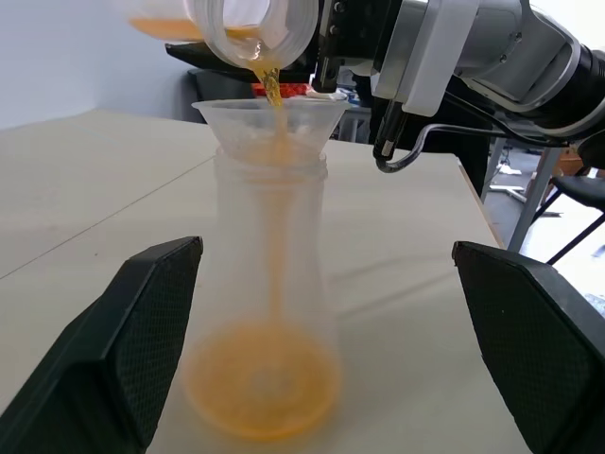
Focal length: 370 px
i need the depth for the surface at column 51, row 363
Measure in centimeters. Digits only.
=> 5.6
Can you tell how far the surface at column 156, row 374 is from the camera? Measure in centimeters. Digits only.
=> 6.9
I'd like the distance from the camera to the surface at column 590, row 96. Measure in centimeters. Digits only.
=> 23.7
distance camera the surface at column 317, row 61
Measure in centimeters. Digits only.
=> 17.6
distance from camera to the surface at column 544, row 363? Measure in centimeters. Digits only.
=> 6.4
